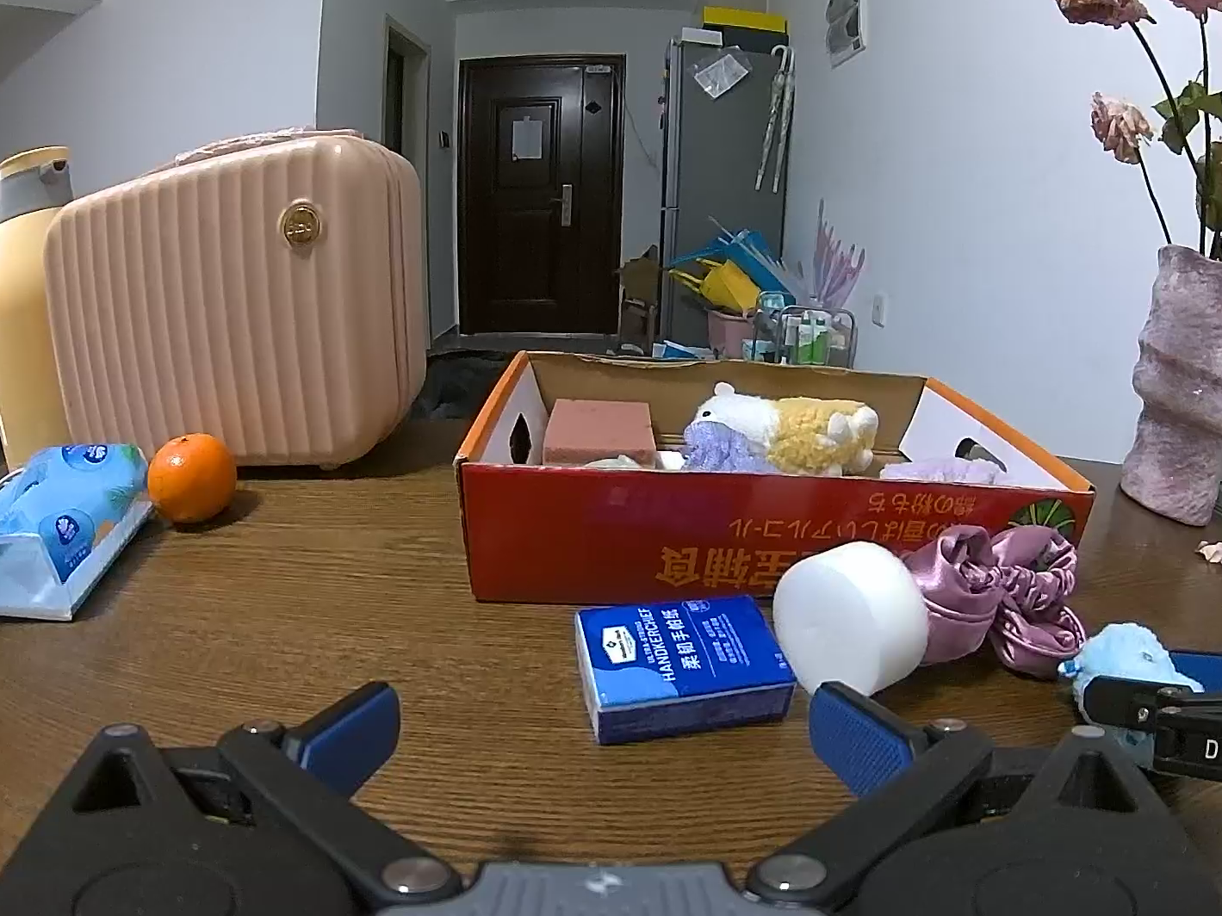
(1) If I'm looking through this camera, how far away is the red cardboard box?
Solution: 28.1 cm
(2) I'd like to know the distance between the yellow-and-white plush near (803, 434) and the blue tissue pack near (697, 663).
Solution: 22.6 cm
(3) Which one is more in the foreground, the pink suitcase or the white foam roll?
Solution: the white foam roll
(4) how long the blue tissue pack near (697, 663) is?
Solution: 7.4 cm
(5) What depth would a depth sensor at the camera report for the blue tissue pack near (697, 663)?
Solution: 22.6 cm
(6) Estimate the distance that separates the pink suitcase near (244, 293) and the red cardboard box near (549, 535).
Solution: 27.7 cm
